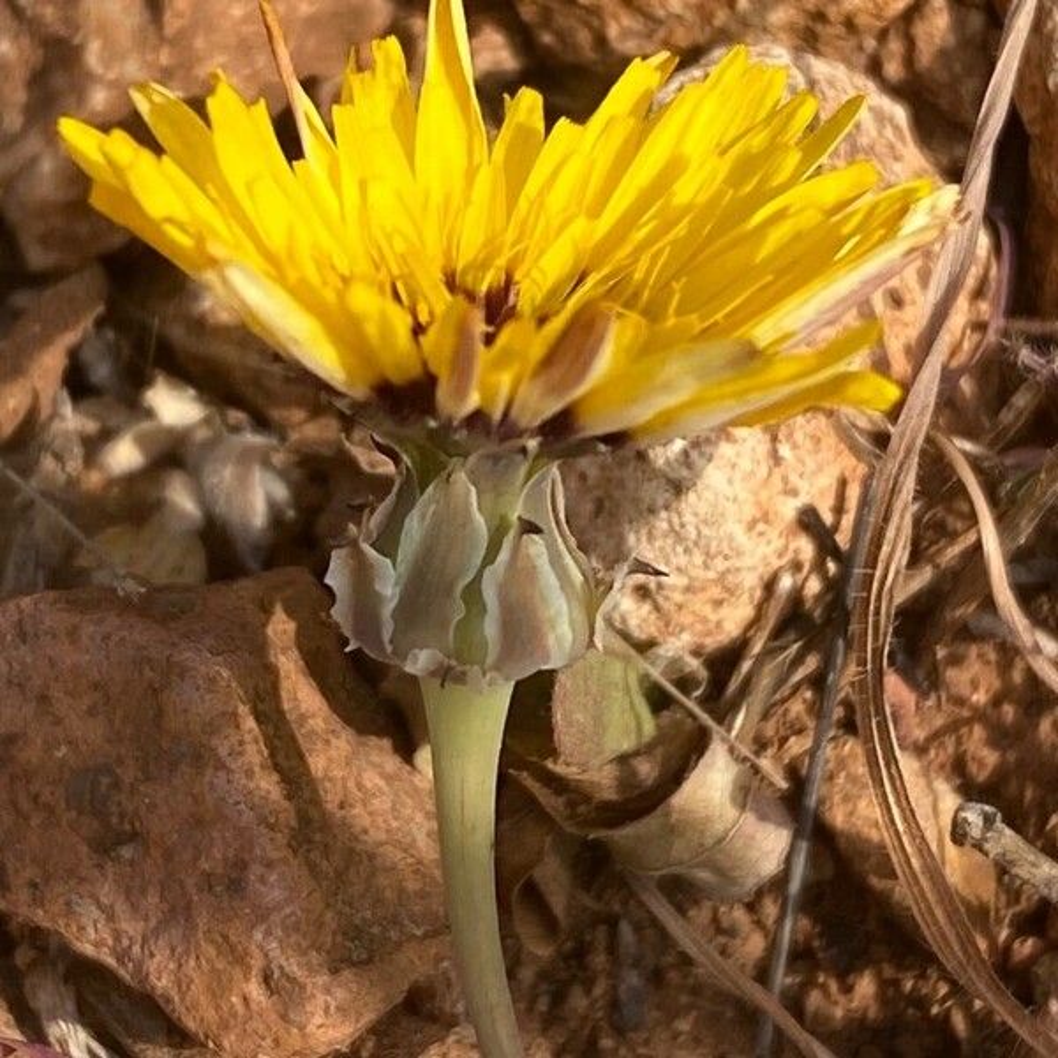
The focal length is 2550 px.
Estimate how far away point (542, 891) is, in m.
0.137
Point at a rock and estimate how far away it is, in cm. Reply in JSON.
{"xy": [773, 466], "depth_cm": 13.7}
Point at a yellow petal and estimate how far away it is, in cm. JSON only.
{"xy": [759, 387], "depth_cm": 10.4}
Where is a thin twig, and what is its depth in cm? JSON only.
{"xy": [700, 715], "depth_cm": 13.5}
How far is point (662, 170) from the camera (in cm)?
11.6
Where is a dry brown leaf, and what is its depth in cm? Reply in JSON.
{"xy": [709, 831], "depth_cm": 13.5}
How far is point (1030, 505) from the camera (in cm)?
13.7
